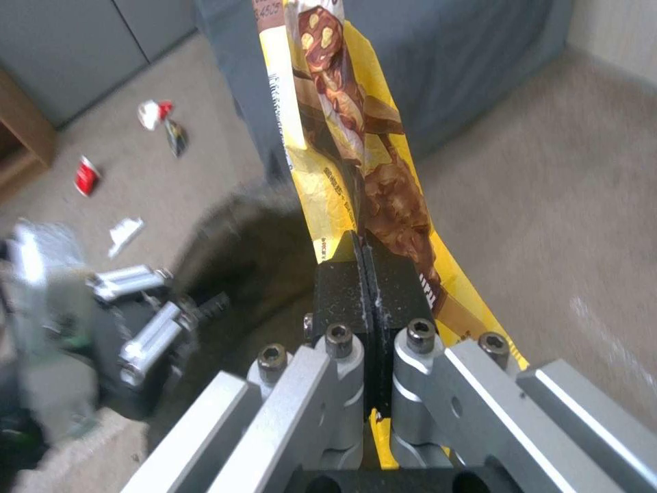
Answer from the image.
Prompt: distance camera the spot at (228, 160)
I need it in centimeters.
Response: 109.3 centimeters

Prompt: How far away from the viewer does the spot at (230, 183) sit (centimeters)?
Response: 103.9 centimeters

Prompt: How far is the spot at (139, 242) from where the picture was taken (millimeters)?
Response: 1047 millimeters

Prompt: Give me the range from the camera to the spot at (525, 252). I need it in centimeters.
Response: 64.0 centimeters

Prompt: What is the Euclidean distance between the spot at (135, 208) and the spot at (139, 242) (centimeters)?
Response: 15.1 centimeters

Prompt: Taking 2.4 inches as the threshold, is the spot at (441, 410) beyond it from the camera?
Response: yep

